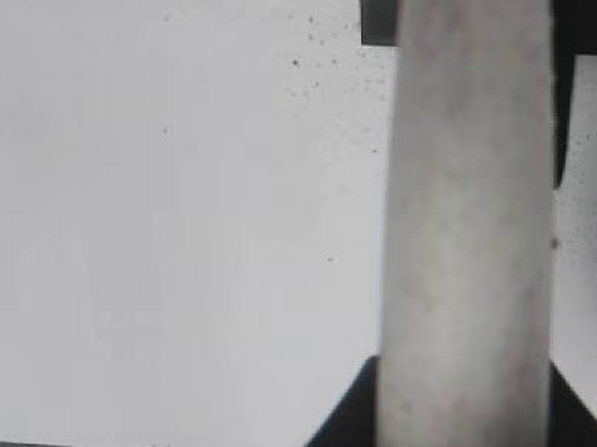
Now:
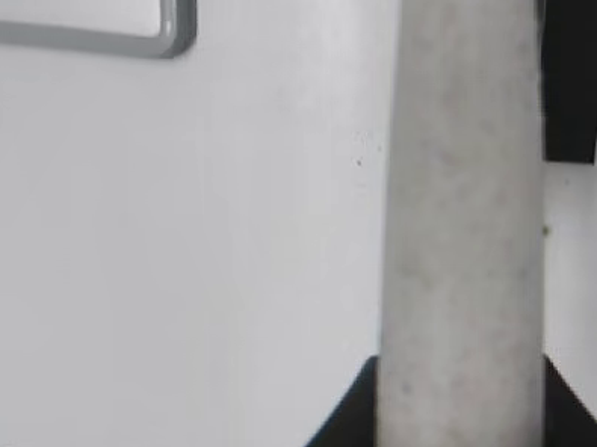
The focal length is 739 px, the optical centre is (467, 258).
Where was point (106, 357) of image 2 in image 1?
[3, 324]
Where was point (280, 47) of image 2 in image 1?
out of view
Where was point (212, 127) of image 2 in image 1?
[92, 15]
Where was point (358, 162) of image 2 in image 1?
[304, 61]
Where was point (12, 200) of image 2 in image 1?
out of view
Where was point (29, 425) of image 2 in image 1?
out of view
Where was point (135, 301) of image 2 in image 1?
[27, 255]
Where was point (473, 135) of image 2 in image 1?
moved
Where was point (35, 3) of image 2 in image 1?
out of view
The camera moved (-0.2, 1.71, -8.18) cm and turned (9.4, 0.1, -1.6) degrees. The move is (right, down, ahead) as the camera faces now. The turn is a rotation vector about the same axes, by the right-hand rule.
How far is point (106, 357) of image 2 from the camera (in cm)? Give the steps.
Same point in image 1: (3, 324)
Lens distortion: small
Corrected for the turn = (3, 324) rotated by (-9.4, -0.1, 1.6) degrees = (-15, 436)
Disparity in x = -15 − 106 = -121 px
Pixels from centre = -15 − 467 = -482 px
Depth = (focal length × move right − pixels from centre × move ahead) ÷ disparity = (739 × (-0.2) − (-482) × (-8.18)) ÷ (-121) = (-147.8 − 3942.76) ÷ (-121) = -4090.56 ÷ (-121) = 33.8 cm
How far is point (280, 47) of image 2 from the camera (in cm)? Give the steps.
Same point in image 1: out of view, so can't triangulate
Estimated depth ≈ 29.4 cm
